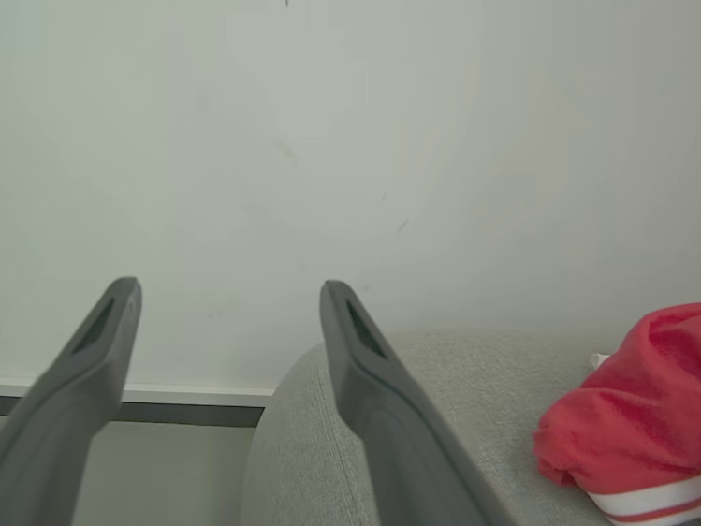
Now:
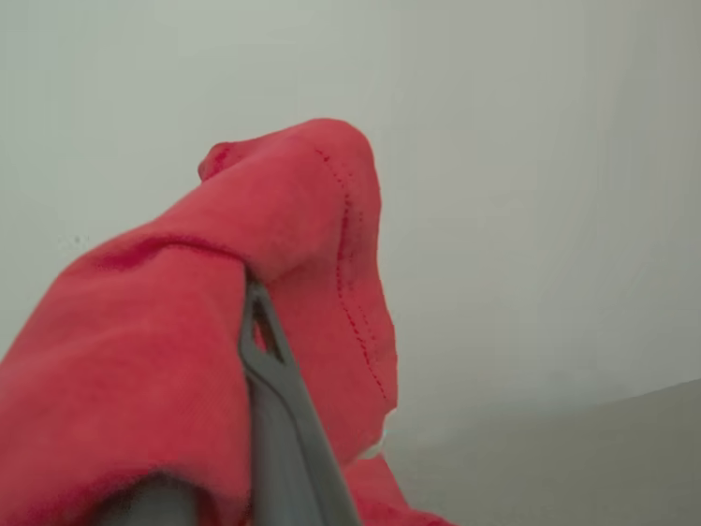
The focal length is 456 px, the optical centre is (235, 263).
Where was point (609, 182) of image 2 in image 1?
out of view
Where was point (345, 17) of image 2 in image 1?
out of view
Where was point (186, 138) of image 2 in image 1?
out of view
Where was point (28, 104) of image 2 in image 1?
out of view
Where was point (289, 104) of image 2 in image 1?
out of view
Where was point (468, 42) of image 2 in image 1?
out of view
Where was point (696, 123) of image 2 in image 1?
out of view
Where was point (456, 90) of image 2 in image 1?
out of view
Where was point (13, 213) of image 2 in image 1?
out of view
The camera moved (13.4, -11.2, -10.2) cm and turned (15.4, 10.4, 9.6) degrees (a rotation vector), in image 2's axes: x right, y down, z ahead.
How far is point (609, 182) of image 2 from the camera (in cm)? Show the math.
In image 1: out of view, so can't triangulate
Estimated depth ≈ 78.2 cm
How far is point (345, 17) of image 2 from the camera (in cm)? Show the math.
In image 1: out of view, so can't triangulate
Estimated depth ≈ 65.4 cm
